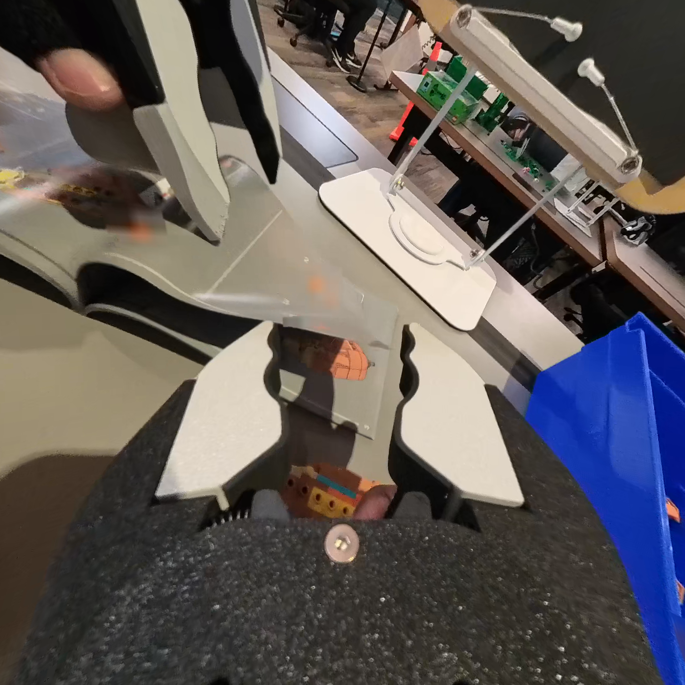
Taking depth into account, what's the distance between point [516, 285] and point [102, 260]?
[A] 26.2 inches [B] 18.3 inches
B
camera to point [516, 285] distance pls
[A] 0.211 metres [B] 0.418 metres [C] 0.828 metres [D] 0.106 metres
B
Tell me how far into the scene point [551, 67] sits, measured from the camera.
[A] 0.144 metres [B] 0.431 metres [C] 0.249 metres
C
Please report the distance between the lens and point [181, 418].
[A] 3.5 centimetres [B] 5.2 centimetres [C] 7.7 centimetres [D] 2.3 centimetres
C
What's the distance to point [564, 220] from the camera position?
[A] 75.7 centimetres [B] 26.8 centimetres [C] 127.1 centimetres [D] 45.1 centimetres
C
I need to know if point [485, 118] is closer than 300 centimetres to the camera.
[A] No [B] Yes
B
